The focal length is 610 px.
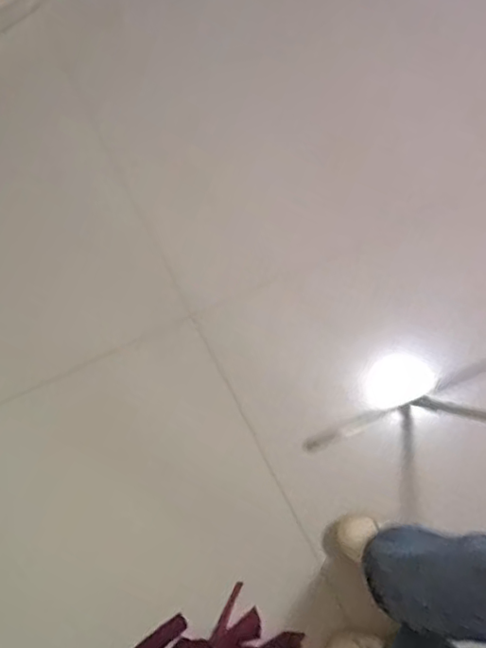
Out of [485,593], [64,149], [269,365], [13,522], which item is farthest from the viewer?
[64,149]

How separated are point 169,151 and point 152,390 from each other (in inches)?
24.88

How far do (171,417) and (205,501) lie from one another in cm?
17.9

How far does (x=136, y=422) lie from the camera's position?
1.20m

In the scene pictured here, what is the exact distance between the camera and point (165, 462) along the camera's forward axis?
1.19 meters

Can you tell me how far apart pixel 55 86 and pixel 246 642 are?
1.29 metres

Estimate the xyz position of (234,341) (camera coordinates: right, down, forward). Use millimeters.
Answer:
(-22, 41, 1304)

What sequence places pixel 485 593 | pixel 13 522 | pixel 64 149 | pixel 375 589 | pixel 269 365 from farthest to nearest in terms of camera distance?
pixel 64 149 → pixel 269 365 → pixel 13 522 → pixel 375 589 → pixel 485 593

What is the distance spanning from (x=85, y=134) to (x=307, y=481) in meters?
0.98

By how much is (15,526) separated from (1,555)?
2.43 inches

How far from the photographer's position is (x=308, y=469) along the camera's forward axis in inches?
48.25

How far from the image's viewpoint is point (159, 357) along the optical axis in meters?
1.22

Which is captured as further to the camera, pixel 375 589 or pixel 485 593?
pixel 375 589

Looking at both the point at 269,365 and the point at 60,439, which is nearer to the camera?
the point at 60,439

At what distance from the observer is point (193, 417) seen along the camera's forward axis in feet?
3.96

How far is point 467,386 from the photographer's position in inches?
51.77

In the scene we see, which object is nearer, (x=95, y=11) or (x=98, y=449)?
(x=98, y=449)

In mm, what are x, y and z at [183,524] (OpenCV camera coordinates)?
(-118, 399, 1173)

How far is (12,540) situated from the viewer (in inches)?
44.92

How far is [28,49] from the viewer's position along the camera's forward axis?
1427mm

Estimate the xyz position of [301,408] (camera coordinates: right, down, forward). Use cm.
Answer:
(11.9, 18.0, 128.7)

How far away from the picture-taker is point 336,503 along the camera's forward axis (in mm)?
1208

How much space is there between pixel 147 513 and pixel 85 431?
0.20 m
